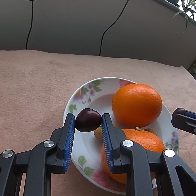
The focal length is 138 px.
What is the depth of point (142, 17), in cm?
40.6
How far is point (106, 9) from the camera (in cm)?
36.5
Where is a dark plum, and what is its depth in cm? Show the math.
Location: (87, 119)
Edges: (77, 115), (99, 126)
Span in pixels = sqrt((99 - 77)^2 + (126 - 115)^2) = 25 px
True span ≈ 2.1 cm
Distance from the camera = focal length * true span / span in pixels = 138 * 2.1 / 25 = 11.6 cm
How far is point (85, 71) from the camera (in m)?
0.268
